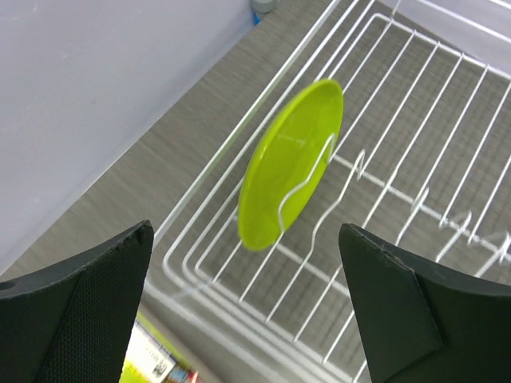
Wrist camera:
**Question:** The green printed booklet at column 156, row 363 would fall on which page of a book spread, right or left, if the image is printed mirrored?
A. left B. right
**Answer:** B

**Question:** Gust hitting the green printed booklet at column 156, row 363 on its centre-facing side: would it move right or left in the photo?
A. right B. left
**Answer:** B

